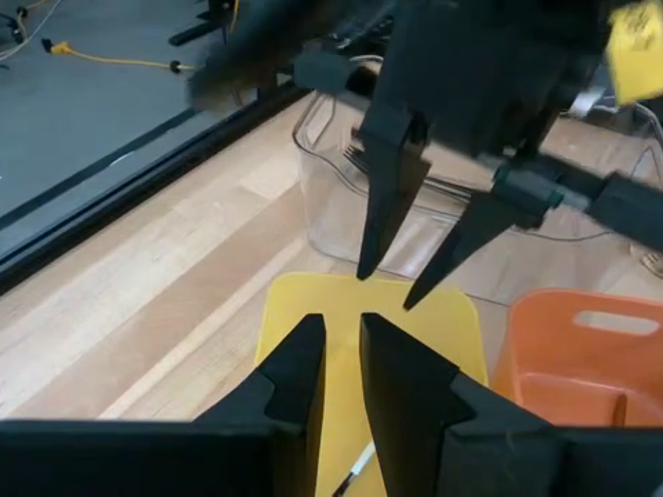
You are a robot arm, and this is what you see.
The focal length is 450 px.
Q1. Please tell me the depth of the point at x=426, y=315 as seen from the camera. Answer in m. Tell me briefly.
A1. Looks like 0.302 m.

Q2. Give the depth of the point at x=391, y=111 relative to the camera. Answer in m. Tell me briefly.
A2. I'd say 0.207 m.

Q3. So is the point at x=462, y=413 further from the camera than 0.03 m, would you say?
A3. Yes.

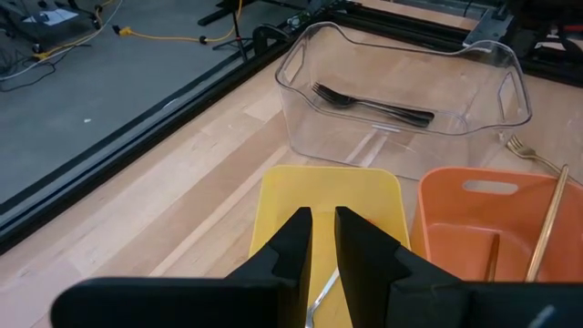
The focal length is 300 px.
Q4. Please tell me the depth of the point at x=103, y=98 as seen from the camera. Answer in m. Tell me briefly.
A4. Looks like 1.930 m.

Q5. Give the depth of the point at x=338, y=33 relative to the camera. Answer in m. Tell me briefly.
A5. I'd say 0.608 m.

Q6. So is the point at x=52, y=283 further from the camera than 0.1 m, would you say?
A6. Yes.

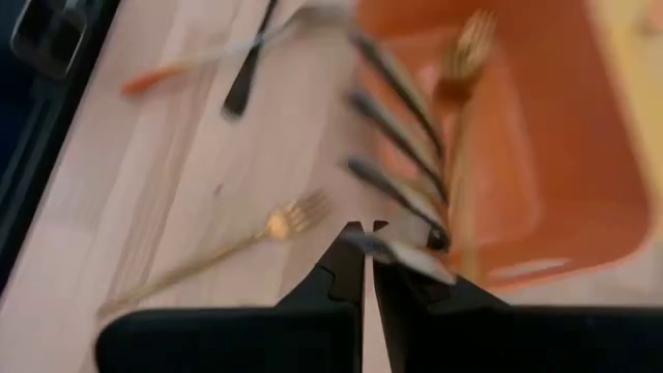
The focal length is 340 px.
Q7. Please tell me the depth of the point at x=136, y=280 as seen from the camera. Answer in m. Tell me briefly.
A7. Looks like 0.241 m.

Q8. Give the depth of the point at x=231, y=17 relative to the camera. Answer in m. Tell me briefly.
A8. I'd say 0.271 m.

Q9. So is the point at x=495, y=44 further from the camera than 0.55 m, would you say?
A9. No.

